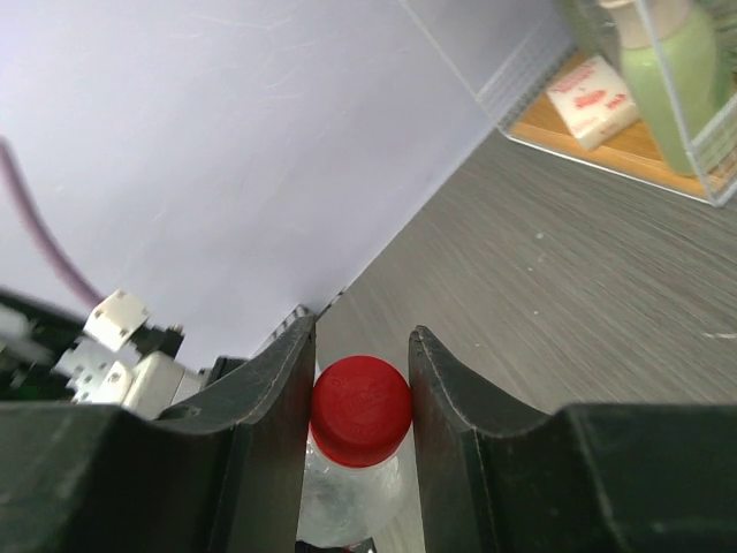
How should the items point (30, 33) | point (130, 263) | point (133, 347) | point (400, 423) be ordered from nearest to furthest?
point (400, 423)
point (133, 347)
point (30, 33)
point (130, 263)

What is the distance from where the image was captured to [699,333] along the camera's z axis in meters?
0.350

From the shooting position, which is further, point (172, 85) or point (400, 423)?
point (172, 85)

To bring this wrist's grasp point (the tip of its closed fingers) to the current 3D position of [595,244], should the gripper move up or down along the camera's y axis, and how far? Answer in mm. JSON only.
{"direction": "up", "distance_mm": 49}

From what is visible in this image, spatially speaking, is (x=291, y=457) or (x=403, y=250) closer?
(x=291, y=457)

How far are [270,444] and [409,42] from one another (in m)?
0.659

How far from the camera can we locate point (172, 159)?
627mm

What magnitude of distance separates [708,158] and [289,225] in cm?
54.7

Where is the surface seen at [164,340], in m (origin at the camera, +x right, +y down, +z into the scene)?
(-0.089, 0.028, 0.195)

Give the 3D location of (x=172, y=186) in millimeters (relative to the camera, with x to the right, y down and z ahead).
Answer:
(-285, -130, 646)

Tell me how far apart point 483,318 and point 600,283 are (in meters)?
0.130

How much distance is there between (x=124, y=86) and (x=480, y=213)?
1.587ft

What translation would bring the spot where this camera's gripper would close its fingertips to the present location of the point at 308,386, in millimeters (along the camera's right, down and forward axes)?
(-15, 13, -23)

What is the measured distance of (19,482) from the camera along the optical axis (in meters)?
0.030

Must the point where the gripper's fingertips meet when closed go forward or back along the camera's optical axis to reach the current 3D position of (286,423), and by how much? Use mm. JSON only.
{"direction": "back", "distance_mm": 54}

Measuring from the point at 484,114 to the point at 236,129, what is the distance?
372 mm

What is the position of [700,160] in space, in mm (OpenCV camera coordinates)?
(263, -92, 355)

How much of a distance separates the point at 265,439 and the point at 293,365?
2.7cm

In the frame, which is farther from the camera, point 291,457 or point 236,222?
point 236,222

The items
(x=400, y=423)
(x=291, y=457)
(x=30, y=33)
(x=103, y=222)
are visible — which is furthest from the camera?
(x=103, y=222)

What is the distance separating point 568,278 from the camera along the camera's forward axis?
17.95 inches

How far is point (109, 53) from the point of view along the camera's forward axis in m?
0.543

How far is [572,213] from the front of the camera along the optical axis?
0.489 metres

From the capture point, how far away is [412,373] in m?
0.133

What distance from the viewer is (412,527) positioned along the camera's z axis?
44.8 centimetres

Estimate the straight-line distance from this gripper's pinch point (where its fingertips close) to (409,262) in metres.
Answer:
0.509

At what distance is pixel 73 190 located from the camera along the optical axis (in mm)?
613
